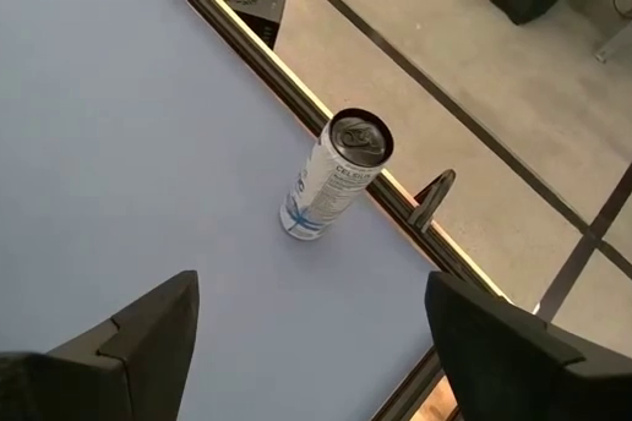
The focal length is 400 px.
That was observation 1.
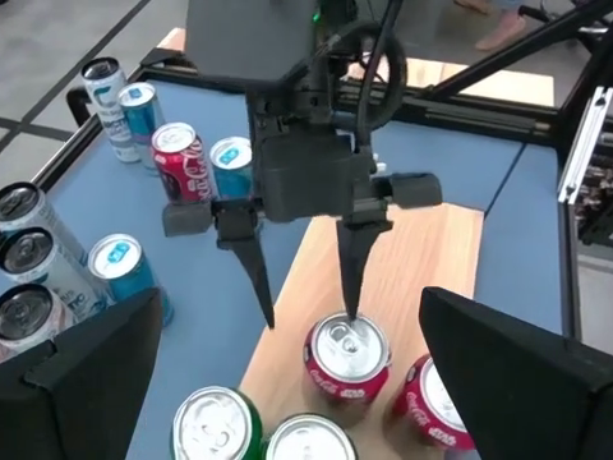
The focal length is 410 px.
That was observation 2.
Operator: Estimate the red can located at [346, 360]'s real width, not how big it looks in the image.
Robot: 0.057 meters.
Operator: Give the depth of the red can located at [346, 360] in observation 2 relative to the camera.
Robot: 0.286 meters.
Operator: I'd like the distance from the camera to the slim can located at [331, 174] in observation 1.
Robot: 0.318 meters.
